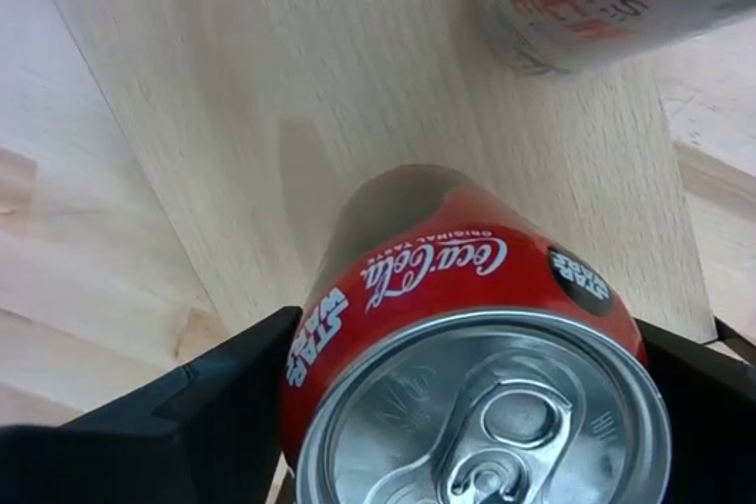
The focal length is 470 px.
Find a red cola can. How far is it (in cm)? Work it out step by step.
Pixel: (473, 400)
Edge pixels: (295, 338), (639, 338)
Size in the image = 639 - 295 = 344 px
Real size ≈ 5.4 cm
Depth = focal length × real size / size in the image = 470 × 5.4 / 344 = 7.4 cm
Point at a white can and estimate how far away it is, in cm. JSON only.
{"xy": [558, 36], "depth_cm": 10.7}
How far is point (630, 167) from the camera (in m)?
0.176
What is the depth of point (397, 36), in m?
0.167
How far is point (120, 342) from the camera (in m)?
0.255
